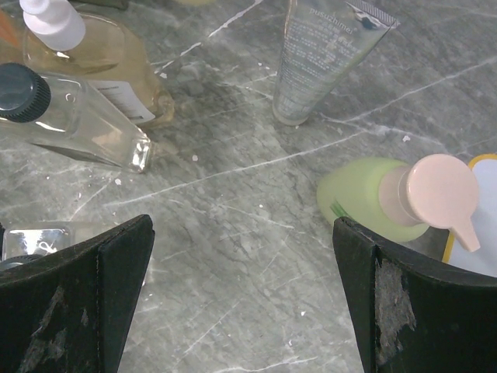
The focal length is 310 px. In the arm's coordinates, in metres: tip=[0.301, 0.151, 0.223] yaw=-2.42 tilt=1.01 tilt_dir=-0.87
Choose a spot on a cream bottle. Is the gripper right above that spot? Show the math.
Cream bottle: pixel (92, 47)
Spot straight below the gripper: (243, 221)
Error right in the picture ≈ -0.114 m
Error up in the picture ≈ 0.123 m
Picture right, in the arm's axes = (cos(yaw), sin(yaw)) = (cos(-2.42), sin(-2.42)) = (-0.751, -0.661)
Picture up, in the arm's axes = (-sin(yaw), cos(yaw)) = (0.661, -0.751)
Move = error right * picture right + error up * picture up = -0.114 * (-0.751, -0.661) + 0.123 * (0.661, -0.751) = (0.167, -0.017) m
Target = tip + move = (0.301, 0.151) + (0.167, -0.017) = (0.468, 0.134) m
Length of the move = sqrt(0.167^2 + (-0.017)^2) = 0.168 m
Lined up (within 0.02 m)? 0.168 >= 0.02, so no
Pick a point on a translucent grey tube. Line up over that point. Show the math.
Translucent grey tube: pixel (330, 34)
Spot straight below the gripper: (243, 221)
Error right in the picture ≈ 0.059 m
Error up in the picture ≈ 0.133 m
Picture right, in the arm's axes = (cos(yaw), sin(yaw)) = (cos(-2.42), sin(-2.42)) = (-0.751, -0.661)
Picture up, in the arm's axes = (-sin(yaw), cos(yaw)) = (0.661, -0.751)
Move = error right * picture right + error up * picture up = 0.059 * (-0.751, -0.661) + 0.133 * (0.661, -0.751) = (0.044, -0.139) m
Target = tip + move = (0.301, 0.151) + (0.044, -0.139) = (0.345, 0.012) m
Length of the move = sqrt(0.044^2 + (-0.139)^2) = 0.146 m
Lined up before the move (within 0.02 m)? 0.146 >= 0.02, so no
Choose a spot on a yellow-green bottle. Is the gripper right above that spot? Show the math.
Yellow-green bottle: pixel (397, 198)
Spot straight below the gripper: (243, 221)
Error right in the picture ≈ 0.104 m
Error up in the picture ≈ 0.015 m
Picture right, in the arm's axes = (cos(yaw), sin(yaw)) = (cos(-2.42), sin(-2.42)) = (-0.751, -0.661)
Picture up, in the arm's axes = (-sin(yaw), cos(yaw)) = (0.661, -0.751)
Move = error right * picture right + error up * picture up = 0.104 * (-0.751, -0.661) + 0.015 * (0.661, -0.751) = (-0.068, -0.080) m
Target = tip + move = (0.301, 0.151) + (-0.068, -0.080) = (0.233, 0.071) m
Length of the move = sqrt((-0.068)^2 + (-0.080)^2) = 0.105 m
Lined up (within 0.02 m)? 0.105 >= 0.02, so no
